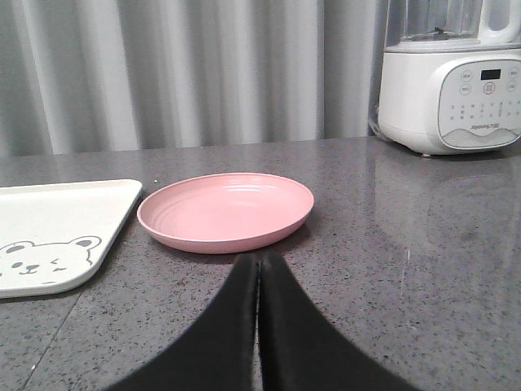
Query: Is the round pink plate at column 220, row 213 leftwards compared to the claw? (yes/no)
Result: yes
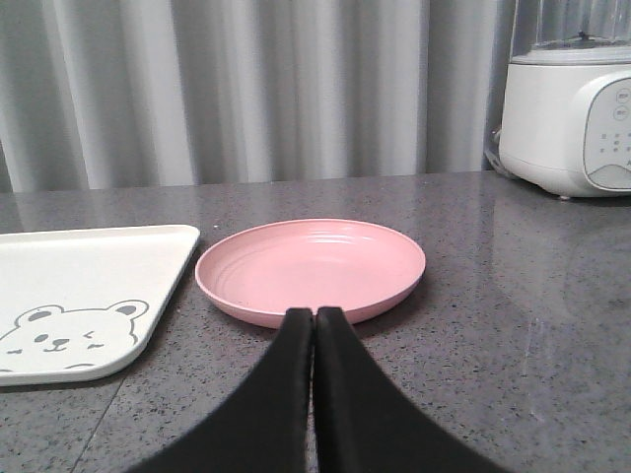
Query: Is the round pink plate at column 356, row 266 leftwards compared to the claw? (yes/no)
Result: no
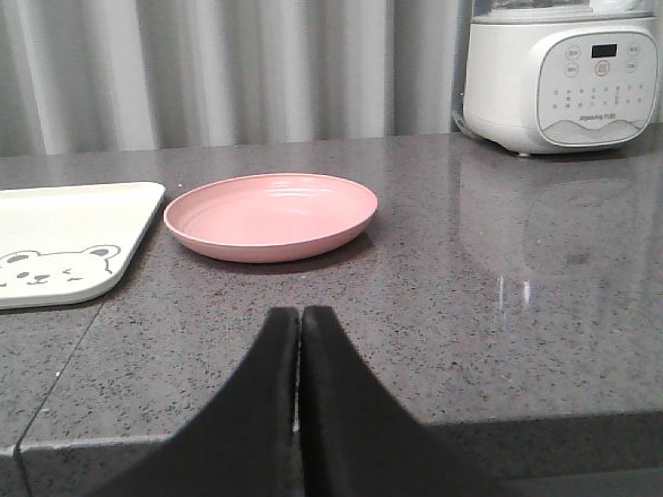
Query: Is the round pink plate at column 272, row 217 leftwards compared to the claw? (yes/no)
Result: yes
